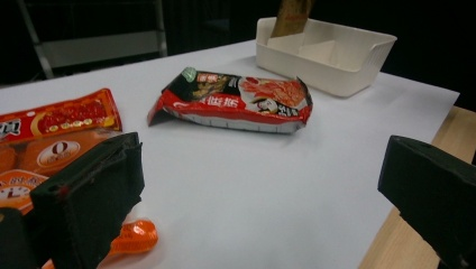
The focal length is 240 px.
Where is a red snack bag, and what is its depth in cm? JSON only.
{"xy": [212, 99], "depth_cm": 31.7}
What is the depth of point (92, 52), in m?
1.579
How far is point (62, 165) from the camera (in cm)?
21.6
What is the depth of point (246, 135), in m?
0.310
